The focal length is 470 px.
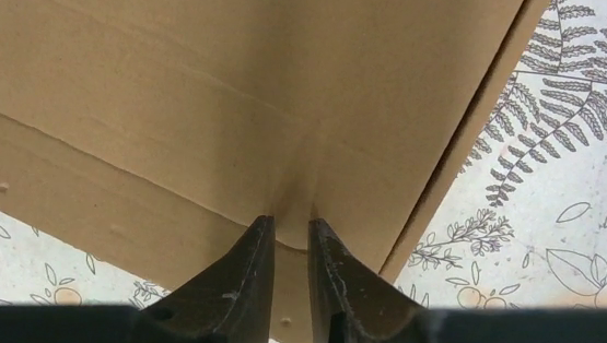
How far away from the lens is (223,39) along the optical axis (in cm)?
14.2

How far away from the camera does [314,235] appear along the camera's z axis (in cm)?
12.6

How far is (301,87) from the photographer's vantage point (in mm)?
143

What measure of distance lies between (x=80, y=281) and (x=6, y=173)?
0.209 ft

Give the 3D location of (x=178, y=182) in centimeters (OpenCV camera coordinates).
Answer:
(-4.1, 0.4, 15.4)

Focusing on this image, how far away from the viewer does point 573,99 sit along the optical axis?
0.544 ft

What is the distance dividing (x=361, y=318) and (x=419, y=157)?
0.264ft

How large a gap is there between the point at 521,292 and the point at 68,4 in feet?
0.623

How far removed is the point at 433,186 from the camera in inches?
5.76

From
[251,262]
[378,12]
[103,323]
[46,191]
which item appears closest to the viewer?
[103,323]

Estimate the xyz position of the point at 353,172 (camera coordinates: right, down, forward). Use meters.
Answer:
(0.015, 0.000, 0.147)

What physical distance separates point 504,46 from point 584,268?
0.319 ft

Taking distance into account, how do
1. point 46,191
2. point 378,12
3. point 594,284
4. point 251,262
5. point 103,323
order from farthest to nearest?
point 594,284 > point 46,191 > point 378,12 > point 251,262 > point 103,323

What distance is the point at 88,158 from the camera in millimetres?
156

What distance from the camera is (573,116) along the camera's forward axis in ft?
0.549

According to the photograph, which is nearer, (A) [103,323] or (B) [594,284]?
(A) [103,323]

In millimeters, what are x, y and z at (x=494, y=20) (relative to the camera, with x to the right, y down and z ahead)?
(53, -42, 133)

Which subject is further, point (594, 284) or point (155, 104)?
point (594, 284)

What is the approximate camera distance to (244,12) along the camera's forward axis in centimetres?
14.0

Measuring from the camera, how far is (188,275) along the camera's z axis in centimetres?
16.1

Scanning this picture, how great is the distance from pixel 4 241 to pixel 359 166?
6.34 inches
